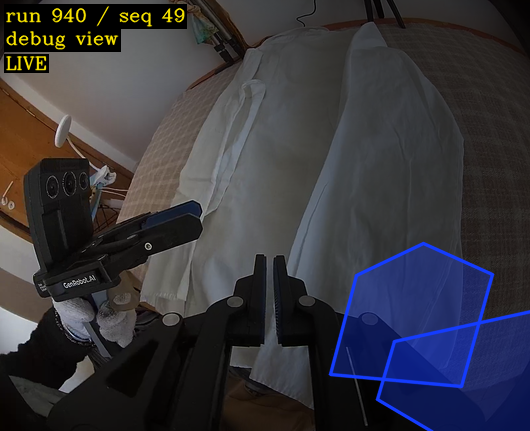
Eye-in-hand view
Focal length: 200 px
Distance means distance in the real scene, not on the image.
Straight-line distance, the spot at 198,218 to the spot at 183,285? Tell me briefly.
It comes to 10.6 cm.
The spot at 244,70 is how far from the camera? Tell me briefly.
35.1 cm, roughly.
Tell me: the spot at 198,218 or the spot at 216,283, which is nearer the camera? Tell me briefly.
the spot at 198,218
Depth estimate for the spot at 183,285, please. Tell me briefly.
The camera is 19.7 cm from the spot at 183,285.
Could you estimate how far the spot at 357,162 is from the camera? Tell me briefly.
Somewhere near 15.8 cm.
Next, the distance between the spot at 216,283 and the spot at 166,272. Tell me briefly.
Looks like 9.1 cm.
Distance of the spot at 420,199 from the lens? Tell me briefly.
The camera is 11.9 cm from the spot at 420,199.
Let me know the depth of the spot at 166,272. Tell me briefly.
Its depth is about 22.5 cm.
